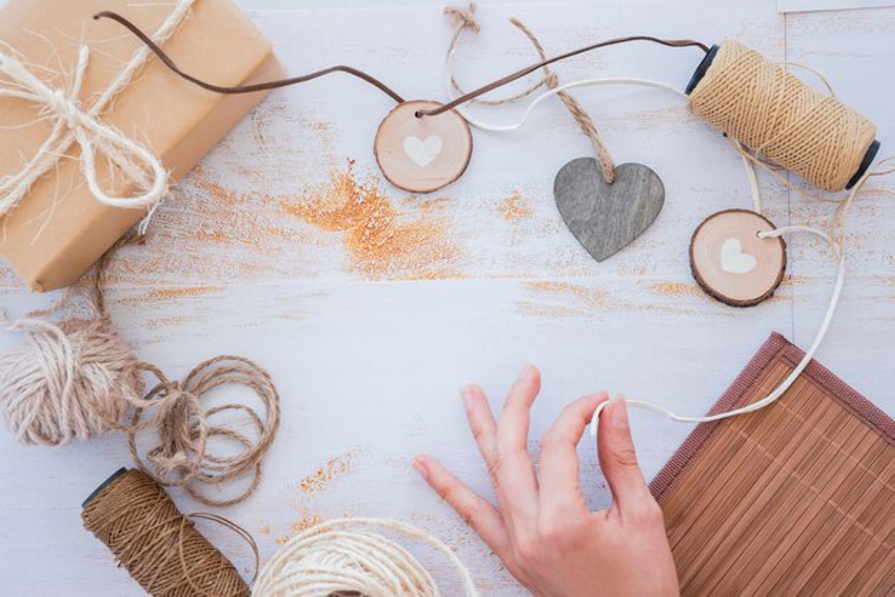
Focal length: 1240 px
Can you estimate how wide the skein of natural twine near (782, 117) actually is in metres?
0.046
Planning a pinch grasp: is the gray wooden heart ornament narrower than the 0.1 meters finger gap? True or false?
True
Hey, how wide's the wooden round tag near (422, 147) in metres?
0.054
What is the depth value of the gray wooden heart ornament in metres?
0.690
